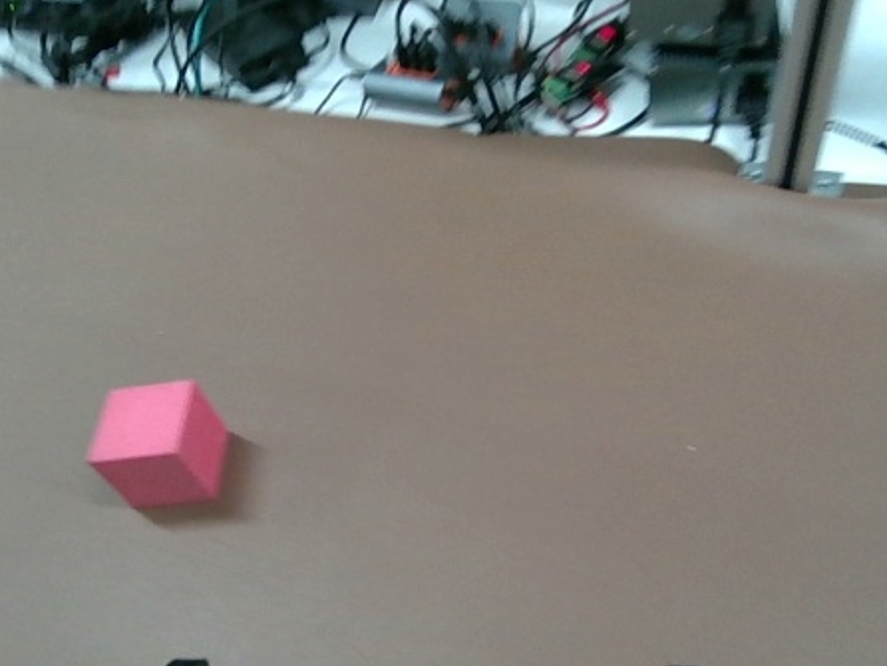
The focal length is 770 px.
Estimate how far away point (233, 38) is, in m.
0.87
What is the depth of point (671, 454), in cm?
49.1
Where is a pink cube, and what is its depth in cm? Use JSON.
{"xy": [160, 440], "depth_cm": 48.0}
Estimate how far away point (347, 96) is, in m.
0.81
